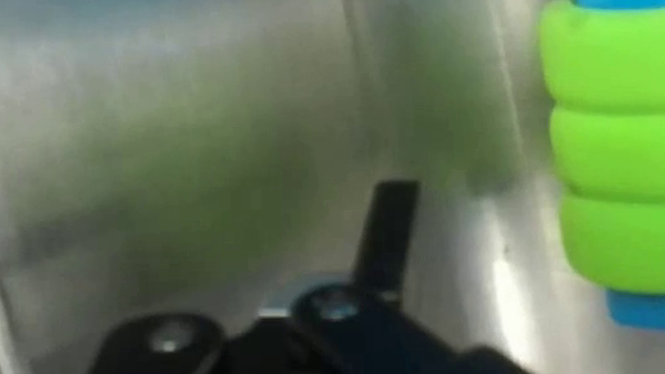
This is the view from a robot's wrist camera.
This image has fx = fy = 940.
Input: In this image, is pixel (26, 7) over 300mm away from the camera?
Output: Nope
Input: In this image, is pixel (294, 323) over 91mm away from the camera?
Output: Yep
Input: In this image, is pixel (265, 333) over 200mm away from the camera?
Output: Nope
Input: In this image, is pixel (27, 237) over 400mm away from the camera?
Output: Nope
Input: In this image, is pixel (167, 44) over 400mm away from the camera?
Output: Nope
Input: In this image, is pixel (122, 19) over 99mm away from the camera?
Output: Yep
